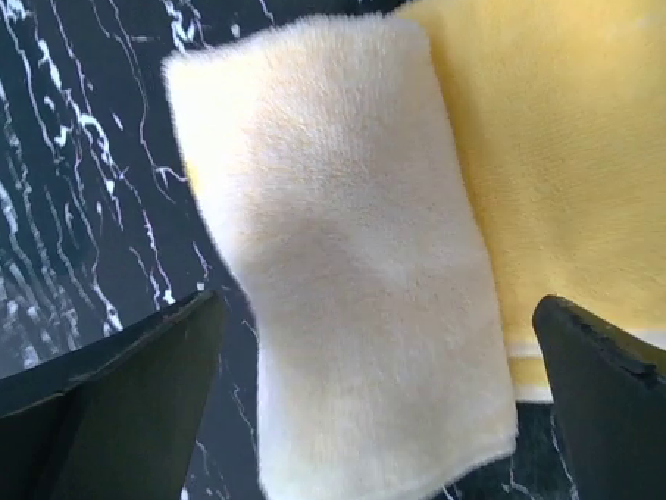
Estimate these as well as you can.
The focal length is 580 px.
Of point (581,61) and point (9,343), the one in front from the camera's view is point (581,61).
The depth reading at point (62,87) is 32.8 centimetres.
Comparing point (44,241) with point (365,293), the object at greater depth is point (44,241).
